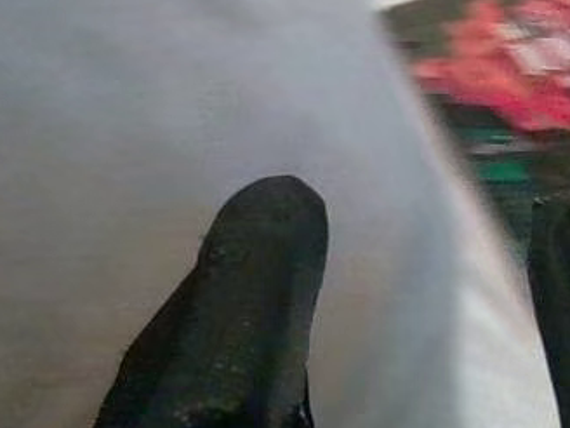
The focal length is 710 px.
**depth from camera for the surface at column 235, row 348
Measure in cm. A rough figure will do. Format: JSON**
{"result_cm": 7}

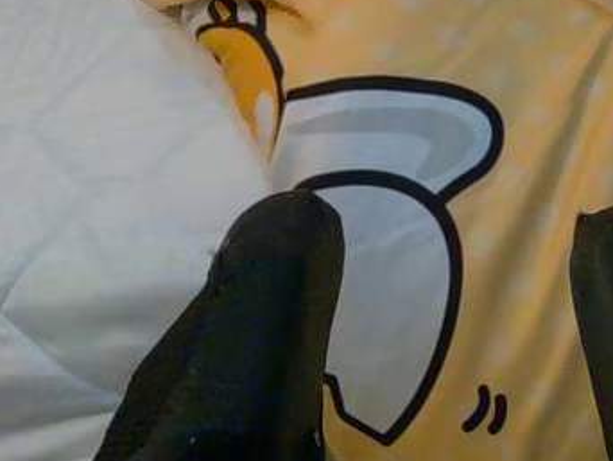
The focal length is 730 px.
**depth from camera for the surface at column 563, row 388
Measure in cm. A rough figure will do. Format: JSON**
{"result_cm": 29}

